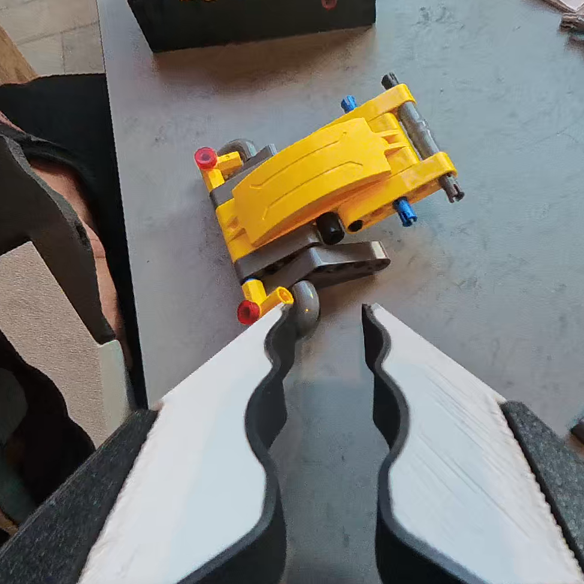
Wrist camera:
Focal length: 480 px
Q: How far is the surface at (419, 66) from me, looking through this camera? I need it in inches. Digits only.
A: 8.7
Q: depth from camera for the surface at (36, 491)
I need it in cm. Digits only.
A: 22.3
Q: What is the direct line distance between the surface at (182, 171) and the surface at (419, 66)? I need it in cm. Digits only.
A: 11.1
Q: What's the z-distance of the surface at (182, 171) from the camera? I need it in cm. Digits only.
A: 21.6
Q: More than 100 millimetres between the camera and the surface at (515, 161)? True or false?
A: True
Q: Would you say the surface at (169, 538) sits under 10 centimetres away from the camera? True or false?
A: True
